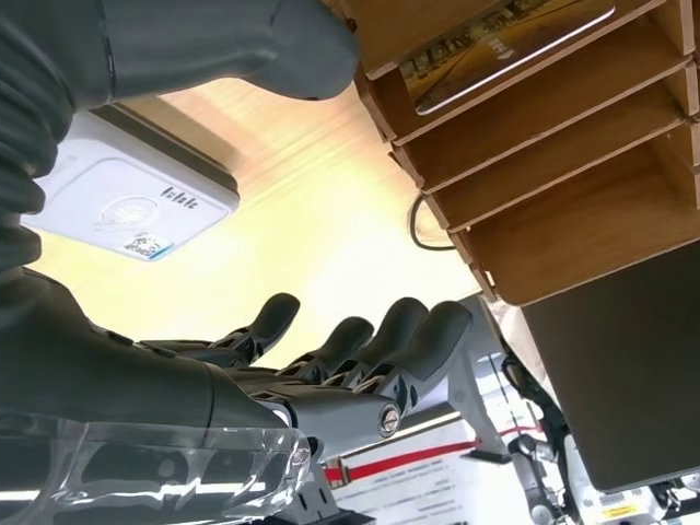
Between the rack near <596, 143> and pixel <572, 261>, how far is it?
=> 58 mm
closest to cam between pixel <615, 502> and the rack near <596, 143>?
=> the rack near <596, 143>
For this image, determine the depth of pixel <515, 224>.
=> 235 mm
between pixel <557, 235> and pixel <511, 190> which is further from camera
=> pixel <557, 235>
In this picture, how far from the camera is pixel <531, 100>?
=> 177 mm
